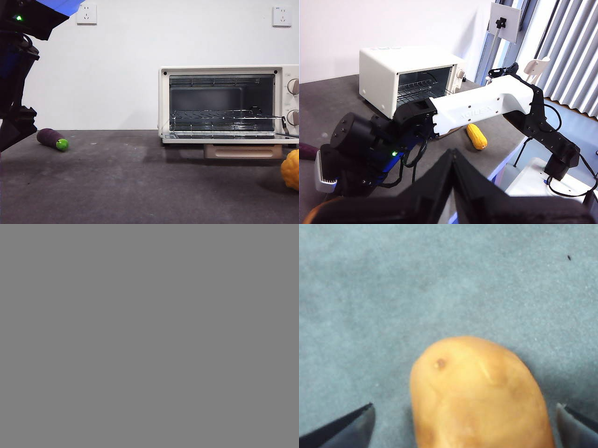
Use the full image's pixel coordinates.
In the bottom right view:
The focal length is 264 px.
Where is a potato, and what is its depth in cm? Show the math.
Position in the image: (480, 419)
Edges: (414, 429), (547, 413)
Span in pixels = sqrt((547 - 414)**2 + (429 - 413)**2) = 134 px
Physical span ~ 6.1 cm
Depth = focal length * physical span / span in pixels = 264 * 6.1 / 134 = 12.0 cm
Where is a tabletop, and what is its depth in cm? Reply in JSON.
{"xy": [454, 277], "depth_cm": 18.6}
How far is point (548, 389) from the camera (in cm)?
16.3
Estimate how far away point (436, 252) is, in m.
0.19
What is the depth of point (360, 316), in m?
0.18
